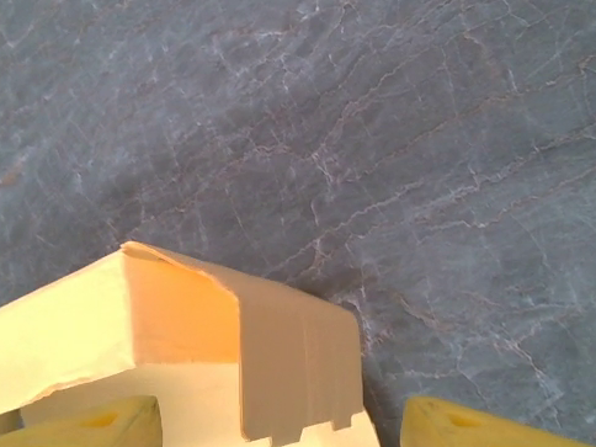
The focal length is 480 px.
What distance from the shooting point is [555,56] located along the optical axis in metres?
0.205

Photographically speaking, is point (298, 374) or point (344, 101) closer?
point (298, 374)

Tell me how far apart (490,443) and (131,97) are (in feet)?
0.954

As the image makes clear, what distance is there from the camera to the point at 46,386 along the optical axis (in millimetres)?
148

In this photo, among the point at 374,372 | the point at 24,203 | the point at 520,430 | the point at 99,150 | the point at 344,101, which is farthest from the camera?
the point at 24,203

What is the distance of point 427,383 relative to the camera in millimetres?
210

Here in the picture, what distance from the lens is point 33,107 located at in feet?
1.124

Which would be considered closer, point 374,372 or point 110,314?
point 110,314

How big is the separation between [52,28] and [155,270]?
0.283 m

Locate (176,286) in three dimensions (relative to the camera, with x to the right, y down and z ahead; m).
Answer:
(-0.039, 0.020, 0.152)

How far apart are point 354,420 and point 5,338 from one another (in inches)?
5.73

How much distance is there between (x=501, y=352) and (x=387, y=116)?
4.61 inches

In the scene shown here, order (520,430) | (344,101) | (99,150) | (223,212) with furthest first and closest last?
(99,150) → (223,212) → (344,101) → (520,430)

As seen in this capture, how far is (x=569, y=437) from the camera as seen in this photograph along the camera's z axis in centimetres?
18.7

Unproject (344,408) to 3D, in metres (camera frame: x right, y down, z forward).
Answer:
(0.019, 0.076, 0.196)

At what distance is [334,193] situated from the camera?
239 millimetres

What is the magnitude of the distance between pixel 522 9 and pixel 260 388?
7.57 inches

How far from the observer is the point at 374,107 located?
0.235m

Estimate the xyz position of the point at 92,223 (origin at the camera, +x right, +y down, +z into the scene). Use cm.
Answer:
(-13.2, 0.0, 30.5)

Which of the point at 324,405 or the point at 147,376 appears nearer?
the point at 324,405

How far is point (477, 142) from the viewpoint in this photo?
8.43 inches

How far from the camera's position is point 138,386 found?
267mm
